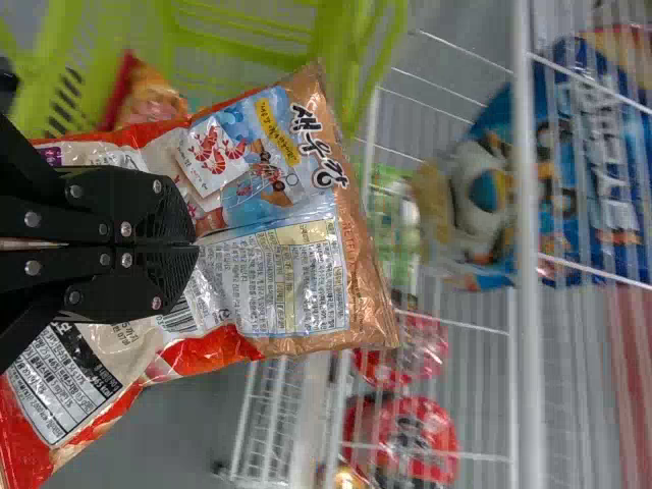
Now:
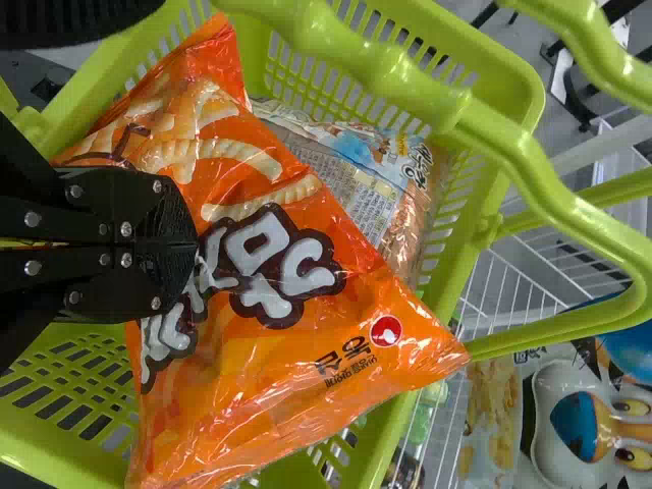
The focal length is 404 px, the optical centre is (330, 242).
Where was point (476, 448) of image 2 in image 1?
[428, 242]
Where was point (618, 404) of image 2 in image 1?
[508, 167]
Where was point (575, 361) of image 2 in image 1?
[477, 152]
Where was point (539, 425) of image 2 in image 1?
[461, 204]
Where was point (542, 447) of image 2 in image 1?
[465, 217]
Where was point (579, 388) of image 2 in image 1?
[482, 168]
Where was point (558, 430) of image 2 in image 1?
[473, 201]
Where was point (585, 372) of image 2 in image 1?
[485, 156]
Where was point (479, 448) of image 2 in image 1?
[429, 240]
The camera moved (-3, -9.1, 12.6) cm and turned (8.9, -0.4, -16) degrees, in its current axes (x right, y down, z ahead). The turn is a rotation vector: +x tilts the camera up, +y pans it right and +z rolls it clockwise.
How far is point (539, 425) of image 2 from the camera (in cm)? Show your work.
In image 1: (461, 204)
Lens distortion: small
With the camera's turn undone = (461, 204) rotated by (-8.9, 0.4, 16) degrees = (461, 304)
Shift in y = 304 − 425 = -121 px
Pixels from centre = 304 − 242 = 62 px
Depth = (focal length × move down − pixels from centre × move ahead) ÷ shift = (404 × (-9.1) − 62 × 12.6) ÷ (-121) = (-3676.4 − 781.2) ÷ (-121) = -4457.6 ÷ (-121) = 36.8 cm
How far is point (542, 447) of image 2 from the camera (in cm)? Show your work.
In image 1: (465, 217)
Lens distortion: small
With the camera's turn undone = (465, 217) rotated by (-8.9, 0.4, 16) degrees = (462, 318)
Shift in y = 318 − 447 = -129 px
Pixels from centre = 318 − 242 = 76 px
Depth = (focal length × move down − pixels from centre × move ahead) ÷ shift = (404 × (-9.1) − 76 × 12.6) ÷ (-129) = (-3676.4 − 957.6) ÷ (-129) = -4634 ÷ (-129) = 35.9 cm
